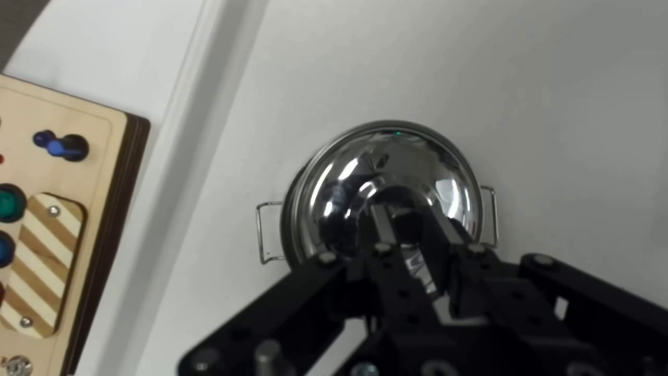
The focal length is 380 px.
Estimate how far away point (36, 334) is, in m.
0.237
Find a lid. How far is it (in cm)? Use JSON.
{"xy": [390, 163], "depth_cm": 18.9}
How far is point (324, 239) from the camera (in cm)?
18.7
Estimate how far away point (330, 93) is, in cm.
23.8
